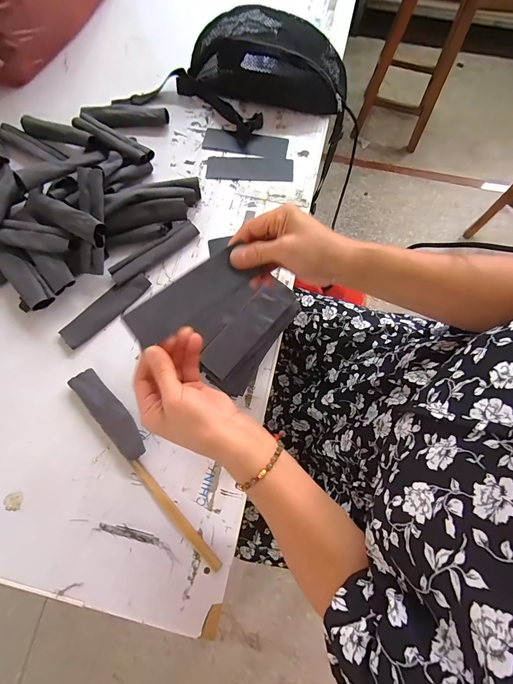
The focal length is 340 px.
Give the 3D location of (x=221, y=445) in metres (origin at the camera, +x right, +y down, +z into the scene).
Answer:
(-0.032, 0.095, 0.308)

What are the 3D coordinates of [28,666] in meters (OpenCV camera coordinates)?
(-0.695, 0.990, 1.024)

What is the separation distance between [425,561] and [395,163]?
1.671 m

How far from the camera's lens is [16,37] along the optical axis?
566 millimetres

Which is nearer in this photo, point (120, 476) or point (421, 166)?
point (120, 476)

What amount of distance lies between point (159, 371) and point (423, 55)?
6.922ft

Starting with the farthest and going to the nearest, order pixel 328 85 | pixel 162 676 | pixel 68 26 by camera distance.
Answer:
pixel 162 676
pixel 68 26
pixel 328 85

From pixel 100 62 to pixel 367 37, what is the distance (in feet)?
5.135

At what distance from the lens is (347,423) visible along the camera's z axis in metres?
0.443

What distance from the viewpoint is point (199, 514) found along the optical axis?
440 mm

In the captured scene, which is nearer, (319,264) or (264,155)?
(319,264)

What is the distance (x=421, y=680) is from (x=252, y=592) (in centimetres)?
108.3

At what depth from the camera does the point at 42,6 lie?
567 mm

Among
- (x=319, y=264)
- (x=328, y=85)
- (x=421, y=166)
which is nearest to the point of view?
(x=319, y=264)

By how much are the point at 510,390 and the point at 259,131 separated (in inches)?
22.60

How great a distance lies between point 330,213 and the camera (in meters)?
1.418

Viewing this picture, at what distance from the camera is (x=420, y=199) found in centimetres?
145.8

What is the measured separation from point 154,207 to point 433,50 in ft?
6.346

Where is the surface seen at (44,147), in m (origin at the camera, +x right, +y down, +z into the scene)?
(-0.365, -0.334, 0.577)

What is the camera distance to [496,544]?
0.192 meters

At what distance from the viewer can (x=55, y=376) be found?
1.592 ft

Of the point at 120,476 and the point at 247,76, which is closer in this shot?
the point at 120,476

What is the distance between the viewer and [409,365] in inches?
15.68
